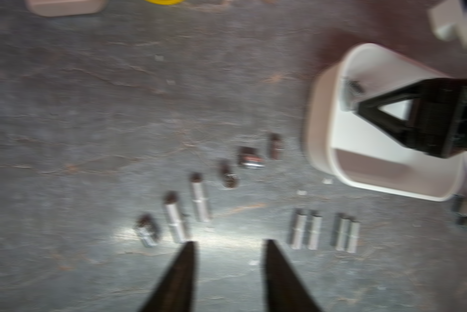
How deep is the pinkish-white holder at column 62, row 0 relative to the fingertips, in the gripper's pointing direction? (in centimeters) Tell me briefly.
15.7cm forward.

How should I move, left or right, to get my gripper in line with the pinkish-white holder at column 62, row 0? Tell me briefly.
Looks like left.

